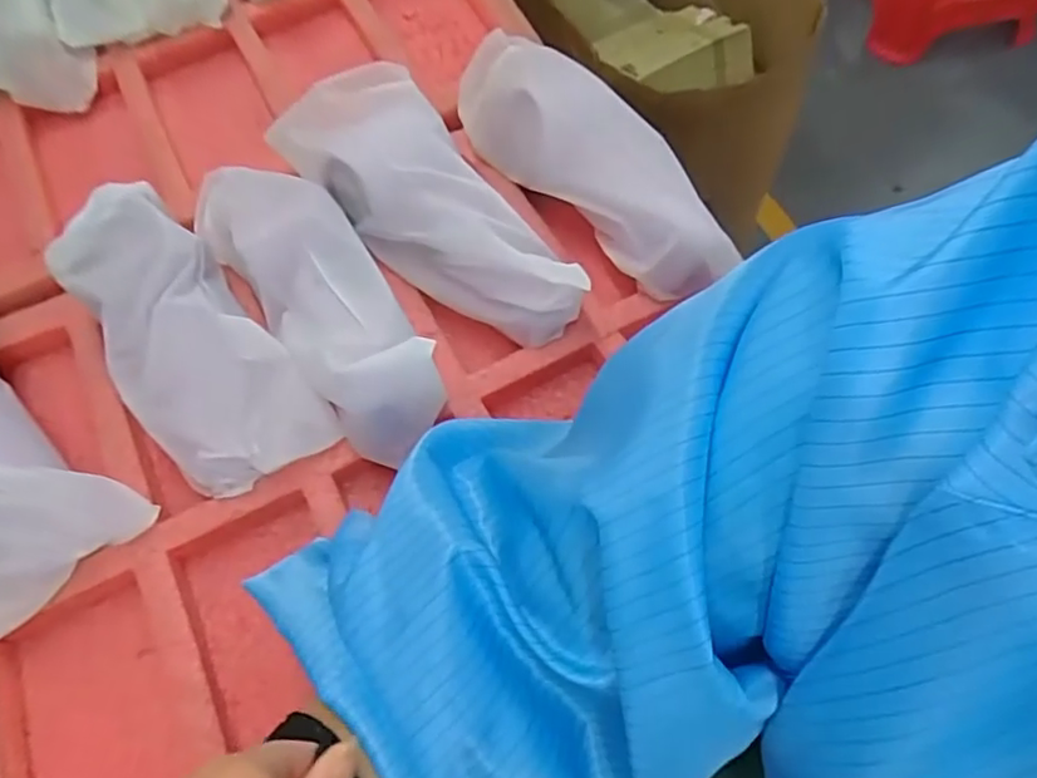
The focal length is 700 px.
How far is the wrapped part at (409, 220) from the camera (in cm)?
37.3
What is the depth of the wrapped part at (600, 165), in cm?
39.5
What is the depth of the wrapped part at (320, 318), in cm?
35.6
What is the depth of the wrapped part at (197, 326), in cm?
34.1
